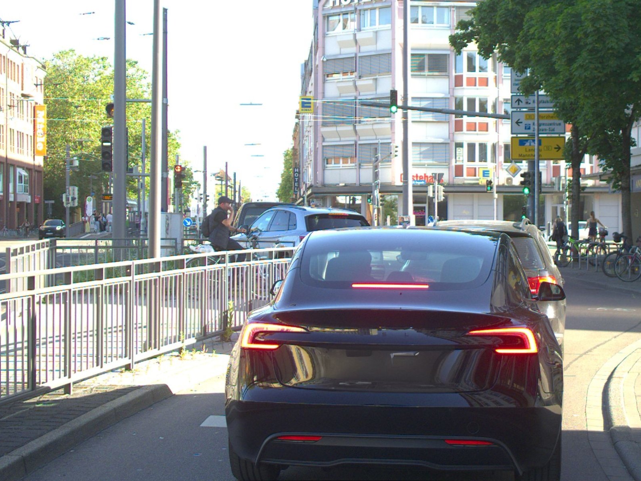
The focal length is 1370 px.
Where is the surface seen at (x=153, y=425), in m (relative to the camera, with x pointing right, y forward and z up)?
(-1.20, 9.85, -1.31)

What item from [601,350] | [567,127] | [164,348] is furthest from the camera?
[567,127]

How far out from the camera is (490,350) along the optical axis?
6.86m

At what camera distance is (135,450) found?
29.0 feet

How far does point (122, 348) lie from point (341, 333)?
4.79 m

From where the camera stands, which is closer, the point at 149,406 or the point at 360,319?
the point at 360,319

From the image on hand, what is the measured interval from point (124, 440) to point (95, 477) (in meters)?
1.24

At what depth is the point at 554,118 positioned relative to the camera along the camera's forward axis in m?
48.8

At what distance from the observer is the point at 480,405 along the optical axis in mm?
6906

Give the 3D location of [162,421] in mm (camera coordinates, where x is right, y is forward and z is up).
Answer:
(-1158, 10049, -1312)

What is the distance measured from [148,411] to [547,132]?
39.9 metres

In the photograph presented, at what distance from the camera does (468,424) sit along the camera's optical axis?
6746mm

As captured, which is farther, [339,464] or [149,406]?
[149,406]

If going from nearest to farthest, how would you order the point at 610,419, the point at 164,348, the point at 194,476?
1. the point at 194,476
2. the point at 610,419
3. the point at 164,348

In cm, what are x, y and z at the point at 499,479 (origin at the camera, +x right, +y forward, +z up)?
(91, 697, -121)

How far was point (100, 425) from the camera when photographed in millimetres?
9269

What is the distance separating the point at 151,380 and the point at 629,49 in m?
18.5

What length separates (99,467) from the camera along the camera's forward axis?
832 centimetres

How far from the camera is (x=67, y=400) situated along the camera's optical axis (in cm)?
1020

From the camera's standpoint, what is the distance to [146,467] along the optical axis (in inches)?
325

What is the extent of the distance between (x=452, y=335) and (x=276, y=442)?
3.43 feet

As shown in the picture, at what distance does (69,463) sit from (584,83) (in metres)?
23.2

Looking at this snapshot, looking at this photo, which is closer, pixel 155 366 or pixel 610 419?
pixel 610 419
